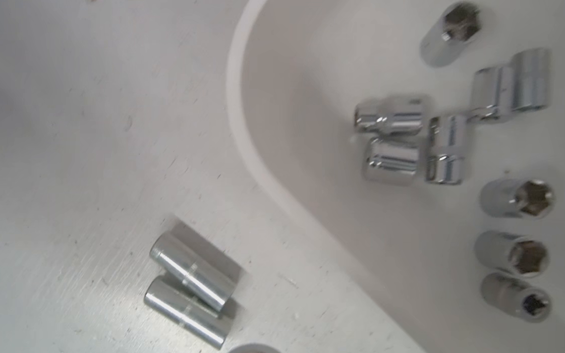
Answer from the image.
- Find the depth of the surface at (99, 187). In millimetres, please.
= 178
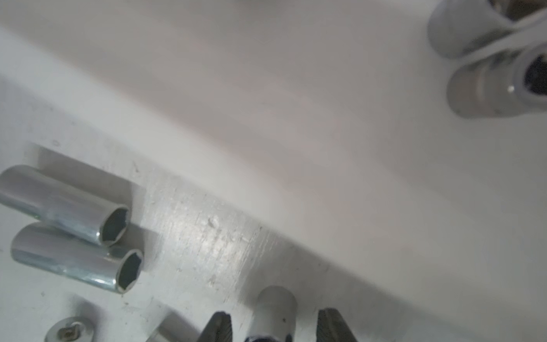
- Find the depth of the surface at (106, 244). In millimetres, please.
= 101
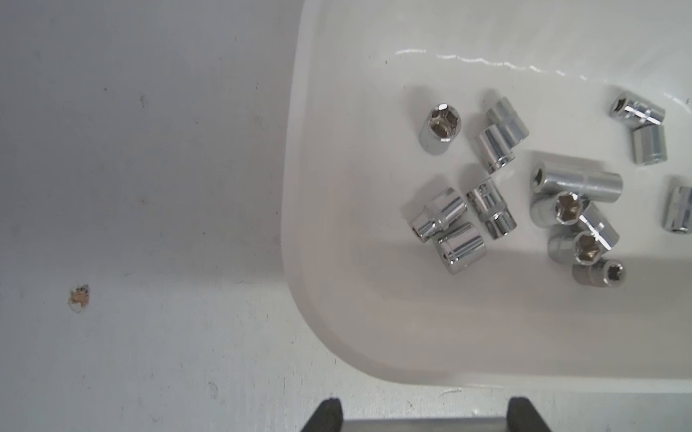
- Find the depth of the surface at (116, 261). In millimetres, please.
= 191
